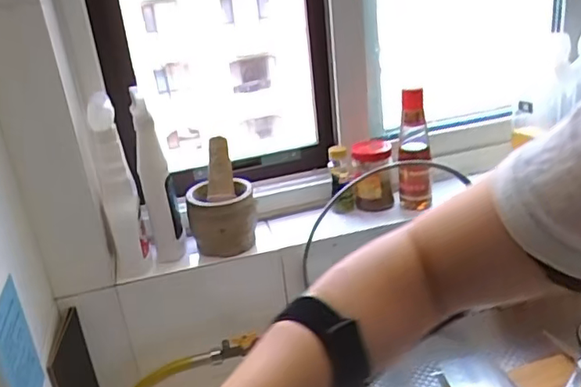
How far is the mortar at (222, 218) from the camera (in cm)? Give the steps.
Endpoints: (235, 177), (234, 256)
Actual span ~ 11.9 cm
Span in the image = sqrt((235 - 234)**2 + (256 - 177)**2) = 79 px
Focal length ~ 560 px
Distance from the camera = focal length * actual span / span in the image = 560 * 11.9 / 79 = 84.4 cm
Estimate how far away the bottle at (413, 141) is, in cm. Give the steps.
Endpoints: (413, 88), (416, 211)
Actual span ~ 19.2 cm
Span in the image = sqrt((416 - 413)**2 + (211 - 88)**2) = 123 px
Distance from the camera = focal length * actual span / span in the image = 560 * 19.2 / 123 = 87.4 cm
